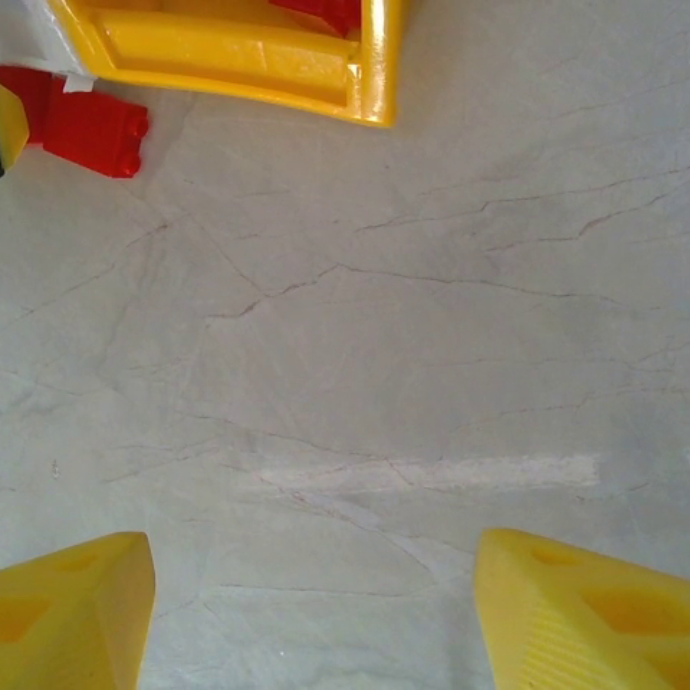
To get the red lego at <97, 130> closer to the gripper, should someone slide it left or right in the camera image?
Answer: right
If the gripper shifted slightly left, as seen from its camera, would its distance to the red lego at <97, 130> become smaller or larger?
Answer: smaller
